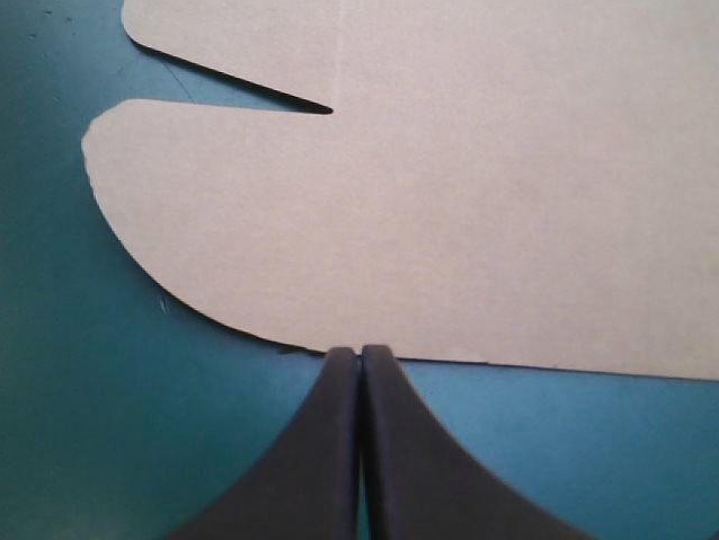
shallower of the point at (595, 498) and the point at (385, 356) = the point at (385, 356)
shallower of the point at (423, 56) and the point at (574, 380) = the point at (574, 380)
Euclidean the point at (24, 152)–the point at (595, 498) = 9.9 inches
